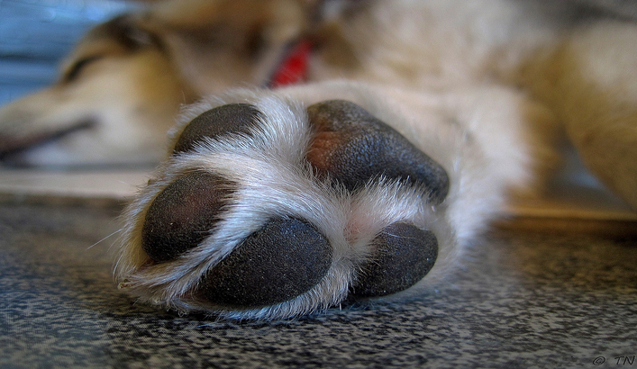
1. How far from the camera would you say the red collar located at (292, 65) is?
(1) 5.9 centimeters
(2) 21.4 centimeters
(3) 11.2 centimeters
(4) 40.7 centimeters
(4) 40.7 centimeters
